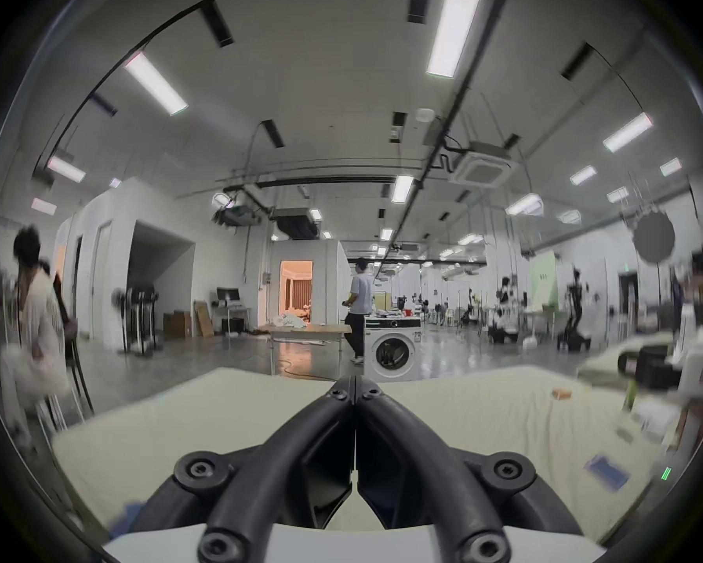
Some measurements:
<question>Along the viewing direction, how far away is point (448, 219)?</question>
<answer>approx. 9.46 m</answer>
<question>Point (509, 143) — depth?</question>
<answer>approx. 4.38 m</answer>
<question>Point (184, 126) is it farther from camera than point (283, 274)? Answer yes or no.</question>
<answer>no</answer>
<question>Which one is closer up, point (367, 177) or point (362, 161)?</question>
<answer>point (367, 177)</answer>
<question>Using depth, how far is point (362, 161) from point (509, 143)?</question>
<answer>approx. 4.52 m</answer>
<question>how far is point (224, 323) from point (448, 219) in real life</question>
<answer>approx. 9.87 m</answer>
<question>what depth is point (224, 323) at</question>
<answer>approx. 5.59 m</answer>
